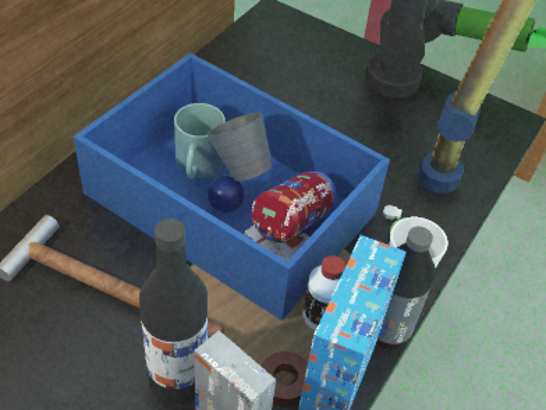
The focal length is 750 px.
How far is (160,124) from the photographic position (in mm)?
1256

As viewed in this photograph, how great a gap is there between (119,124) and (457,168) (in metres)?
0.55

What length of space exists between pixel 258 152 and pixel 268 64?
1.224 feet

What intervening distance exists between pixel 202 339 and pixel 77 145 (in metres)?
0.39

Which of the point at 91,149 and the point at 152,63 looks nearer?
the point at 91,149

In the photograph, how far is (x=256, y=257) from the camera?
99.1cm

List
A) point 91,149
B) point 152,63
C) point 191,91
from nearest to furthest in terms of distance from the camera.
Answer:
point 91,149 < point 191,91 < point 152,63

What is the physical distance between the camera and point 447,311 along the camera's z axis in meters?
1.99

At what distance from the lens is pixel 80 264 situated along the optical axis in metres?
1.06

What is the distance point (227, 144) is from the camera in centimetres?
109.7

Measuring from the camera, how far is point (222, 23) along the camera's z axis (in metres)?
1.66

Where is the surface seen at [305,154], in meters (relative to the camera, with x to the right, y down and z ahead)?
(0.052, -0.081, 1.204)

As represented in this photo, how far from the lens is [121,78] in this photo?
142.3 centimetres

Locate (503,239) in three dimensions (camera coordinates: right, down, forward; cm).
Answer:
(67.4, 10.0, 217.9)

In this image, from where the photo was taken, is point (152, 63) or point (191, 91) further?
point (152, 63)

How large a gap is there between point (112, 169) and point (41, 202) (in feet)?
0.52

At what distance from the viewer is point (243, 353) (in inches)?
32.45
